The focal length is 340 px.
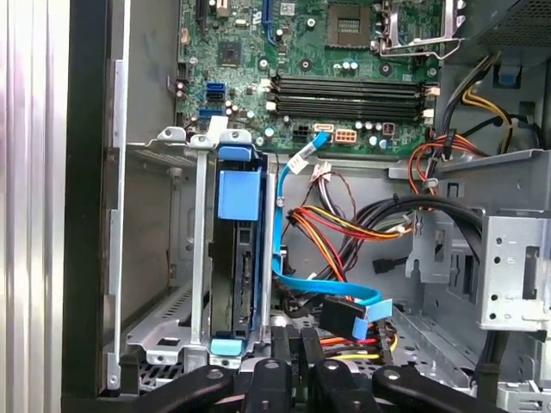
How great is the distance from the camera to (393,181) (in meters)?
0.335

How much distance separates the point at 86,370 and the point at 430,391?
163mm

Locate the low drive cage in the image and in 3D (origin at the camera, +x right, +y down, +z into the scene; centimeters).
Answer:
[159,345], at (-6.7, 7.8, 19.5)

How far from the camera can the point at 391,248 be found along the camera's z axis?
33.9 cm

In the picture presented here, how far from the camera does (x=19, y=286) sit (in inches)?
13.80

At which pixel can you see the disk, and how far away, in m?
(245, 275), 0.191 m

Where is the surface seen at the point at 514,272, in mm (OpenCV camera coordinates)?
(126, 32, 178)

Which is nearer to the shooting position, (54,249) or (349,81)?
(349,81)

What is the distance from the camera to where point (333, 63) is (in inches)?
12.53

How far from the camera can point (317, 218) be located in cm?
27.7

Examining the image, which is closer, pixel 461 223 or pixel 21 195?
pixel 461 223

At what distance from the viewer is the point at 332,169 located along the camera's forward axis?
0.332 meters

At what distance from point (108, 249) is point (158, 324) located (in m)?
0.069

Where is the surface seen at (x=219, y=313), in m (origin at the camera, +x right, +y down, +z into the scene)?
(-0.031, 0.057, 0.190)

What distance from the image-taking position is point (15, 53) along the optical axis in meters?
0.340

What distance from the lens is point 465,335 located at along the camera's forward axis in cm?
25.5

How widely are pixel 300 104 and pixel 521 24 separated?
0.178 meters

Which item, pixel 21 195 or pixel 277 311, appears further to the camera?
pixel 21 195
